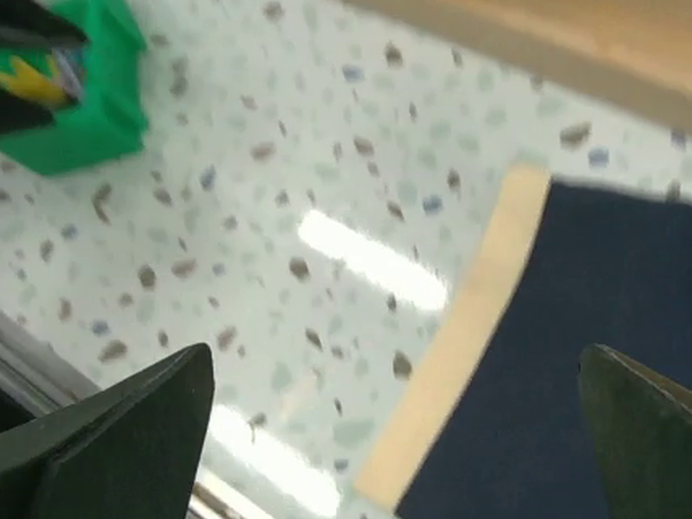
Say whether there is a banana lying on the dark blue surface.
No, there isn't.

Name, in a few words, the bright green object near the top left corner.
A green bin or box

Which is the more distant of the green bin at (89,105) and point (623,278)?
The green bin at (89,105)

Estimate how far from the lens point (219,193) is. Answer in centimetres.
55.9 centimetres

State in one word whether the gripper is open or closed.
Open

So how far away from us is point (144,49) in this picture in centimetres?
63.1 centimetres

Of point (238,233) and point (516,500), is the latter farther from the camera?
No

